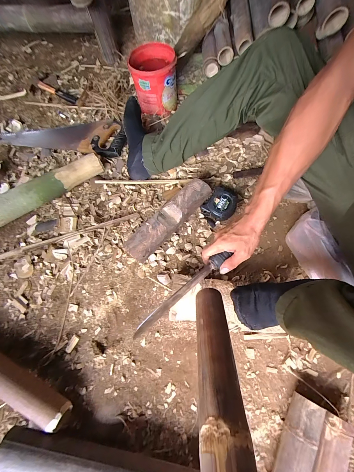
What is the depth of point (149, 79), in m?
0.585
